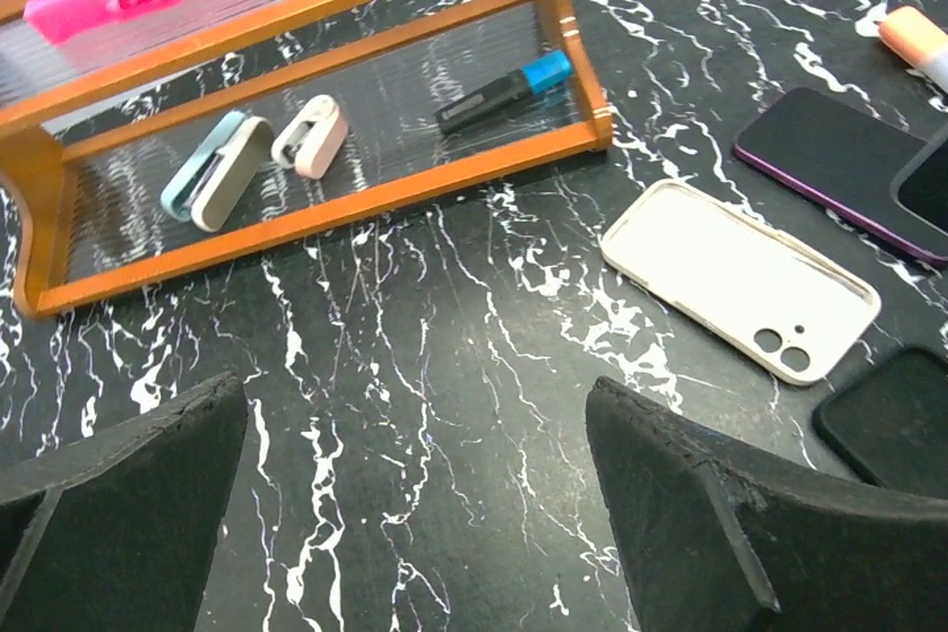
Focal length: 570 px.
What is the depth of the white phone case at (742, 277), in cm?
33.7
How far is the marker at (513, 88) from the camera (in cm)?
41.0
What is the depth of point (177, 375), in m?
0.438
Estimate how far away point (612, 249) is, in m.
0.383
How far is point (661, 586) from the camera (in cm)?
10.2
